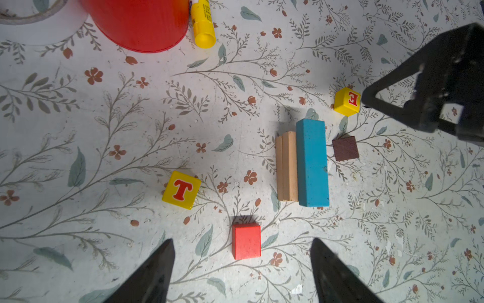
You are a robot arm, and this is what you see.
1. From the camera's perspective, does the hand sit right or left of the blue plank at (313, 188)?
left
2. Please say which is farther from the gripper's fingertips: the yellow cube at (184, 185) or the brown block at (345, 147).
brown block
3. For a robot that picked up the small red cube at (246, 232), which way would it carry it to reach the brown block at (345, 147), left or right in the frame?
right
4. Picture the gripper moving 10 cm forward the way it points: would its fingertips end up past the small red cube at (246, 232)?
yep
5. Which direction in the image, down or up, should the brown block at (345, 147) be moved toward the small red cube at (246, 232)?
down
